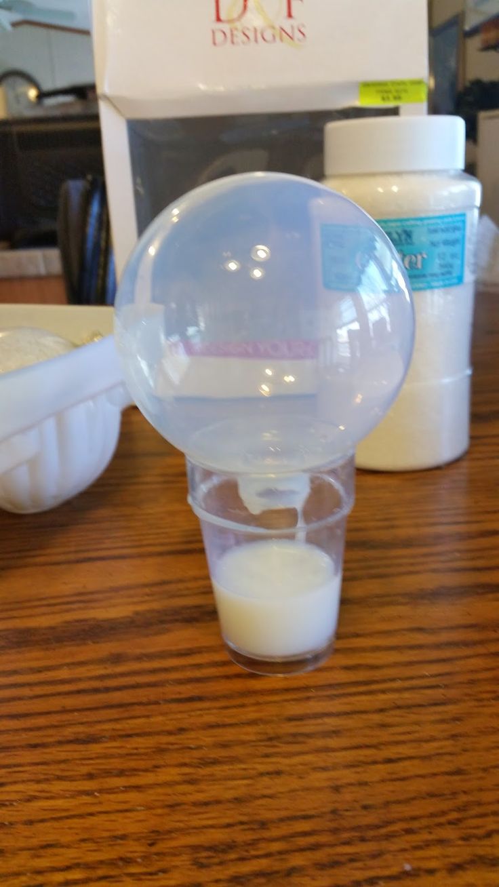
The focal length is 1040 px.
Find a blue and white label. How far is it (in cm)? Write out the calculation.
Pixel: (430, 248)
Edge pixels: (377, 219), (464, 277)
Size in pixels = √((464 − 377)² + (277 − 219)²) = 105 px
Actual size ≈ 4.1 cm
Distance from the camera = focal length × actual size ÷ size in pixels = 1040 × 4.1 ÷ 105 = 40.6 cm
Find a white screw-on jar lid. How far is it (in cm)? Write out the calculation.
Pixel: (394, 144)
Edge pixels: (325, 148), (464, 141)
Size in pixels = √((464 − 325)² + (148 − 141)²) = 139 px
Actual size ≈ 5.4 cm
Distance from the camera = focal length × actual size ÷ size in pixels = 1040 × 5.4 ÷ 139 = 40.4 cm
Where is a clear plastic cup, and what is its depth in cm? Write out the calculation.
Pixel: (274, 561)
Edge pixels: (271, 475), (282, 674)
Size in pixels = √((282 − 271)² + (674 − 475)²) = 199 px
Actual size ≈ 6.1 cm
Distance from the camera = focal length × actual size ÷ size in pixels = 1040 × 6.1 ÷ 199 = 31.9 cm
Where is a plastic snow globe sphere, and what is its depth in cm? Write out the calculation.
Pixel: (264, 325)
Edge pixels: (245, 175), (283, 471)
Size in pixels = √((283 − 245)² + (471 − 175)²) = 298 px
Actual size ≈ 9.0 cm
Distance from the camera = focal length × actual size ÷ size in pixels = 1040 × 9.0 ÷ 298 = 31.4 cm
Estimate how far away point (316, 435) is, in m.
0.308
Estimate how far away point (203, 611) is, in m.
0.343
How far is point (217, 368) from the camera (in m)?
0.323
